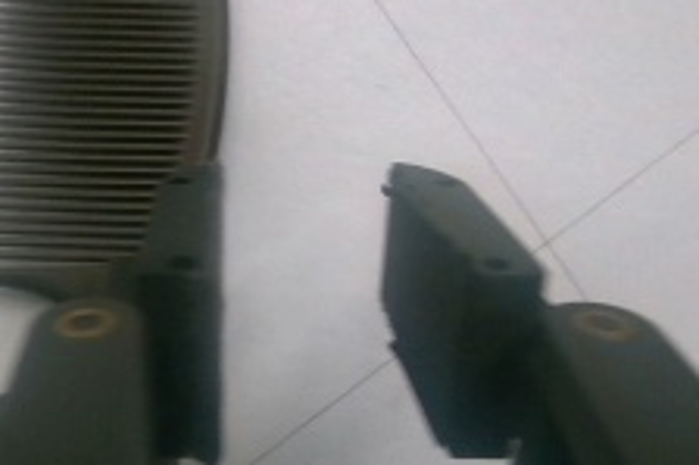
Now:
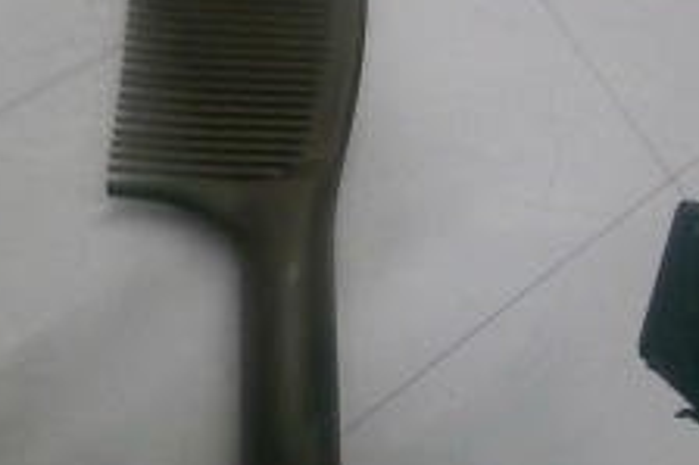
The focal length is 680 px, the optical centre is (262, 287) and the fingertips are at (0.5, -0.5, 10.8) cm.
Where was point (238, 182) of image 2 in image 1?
[89, 265]
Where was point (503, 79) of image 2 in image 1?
[375, 146]
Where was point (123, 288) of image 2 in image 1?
out of view
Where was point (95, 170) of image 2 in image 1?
out of view
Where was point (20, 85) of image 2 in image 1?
out of view
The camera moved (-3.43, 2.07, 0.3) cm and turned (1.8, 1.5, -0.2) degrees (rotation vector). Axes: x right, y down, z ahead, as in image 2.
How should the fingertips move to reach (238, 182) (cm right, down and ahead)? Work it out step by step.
In image 1: (89, 265)
Lens distortion: small
Corrected for the turn = (89, 265) rotated by (-1.8, -1.5, 0.2) degrees = (70, 286)
Shift in x = 70 - 238 = -168 px
Pixels from centre = 70 - 262 = -192 px
Depth = (focal length × move right - pixels from centre × move ahead) / shift = (680 × (-3.43) - (-192) × 0.3) / (-168) = (-2332.4 - (-57.6)) / (-168) = -2274.8 / (-168) = 13.5 cm
Right of the camera = (x - centre x) × depth / focal length = (238 - 262) × 13.5 / 680 = -0.5 cm
Down from the camera = (y - centre y) × depth / focal length = (182 - 287) × 13.5 / 680 = -2.1 cm
Offset = (right, down, depth) - fingertips = (-0.5, -2.1, 13.5) - (0.5, -0.5, 10.8) = (-1.0, -1.6, 2.7) cm
Between the fingers? no
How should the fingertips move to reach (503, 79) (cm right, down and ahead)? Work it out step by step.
In image 1: (375, 146)
Lens distortion: small
Corrected for the turn = (375, 146) rotated by (-1.8, -1.5, 0.2) degrees = (357, 169)
Shift in x = 357 - 503 = -146 px
Pixels from centre = 357 - 262 = 95 px
Depth = (focal length × move right - pixels from centre × move ahead) / shift = (680 × (-3.43) - 95 × 0.3) / (-146) = (-2332.4 - 28.5) / (-146) = -2360.9 / (-146) = 16.2 cm
Right of the camera = (x - centre x) × depth / focal length = (503 - 262) × 16.2 / 680 = 5.7 cm
Down from the camera = (y - centre y) × depth / focal length = (79 - 287) × 16.2 / 680 = -5.0 cm
Offset = (right, down, depth) - fingertips = (5.7, -5.0, 16.2) - (0.5, -0.5, 10.8) = (5.2, -4.5, 5.4) cm
Between the fingers? no
